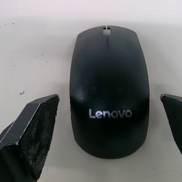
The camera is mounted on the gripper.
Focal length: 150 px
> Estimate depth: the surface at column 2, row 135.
5.8 cm
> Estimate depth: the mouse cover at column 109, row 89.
9.0 cm
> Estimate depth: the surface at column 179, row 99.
8.0 cm
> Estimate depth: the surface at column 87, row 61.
10.4 cm
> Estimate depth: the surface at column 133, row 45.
11.0 cm
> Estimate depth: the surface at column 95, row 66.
10.0 cm
